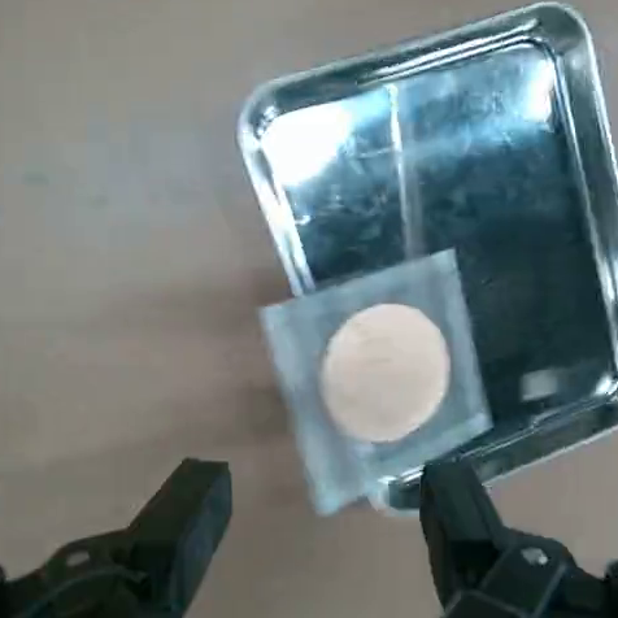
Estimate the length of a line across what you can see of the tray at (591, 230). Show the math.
True size ≈ 27.2 cm
Edge pixels: (401, 45), (524, 463)
Size in pixels = √((524 − 401)² + (463 − 45)²) = 436 px
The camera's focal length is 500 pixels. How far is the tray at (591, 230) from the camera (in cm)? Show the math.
Depth = focal length × true size ÷ size in pixels = 500 × 27.2 ÷ 436 = 31.2 cm
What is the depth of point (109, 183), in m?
0.269
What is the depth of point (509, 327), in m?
0.326
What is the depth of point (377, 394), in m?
0.301
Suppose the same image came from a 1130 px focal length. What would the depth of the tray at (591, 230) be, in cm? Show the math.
Depth = focal length × true size ÷ size in pixels = 1130 × 27.2 ÷ 436 = 70.5 cm
